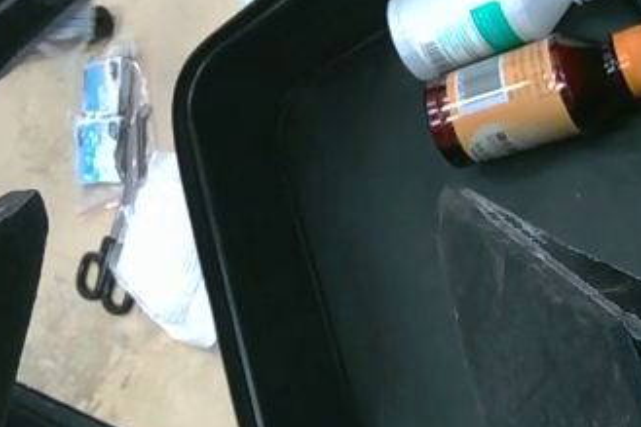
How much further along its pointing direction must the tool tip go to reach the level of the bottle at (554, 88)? Approx. 12.8 cm.
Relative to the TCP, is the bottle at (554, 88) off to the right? Yes.
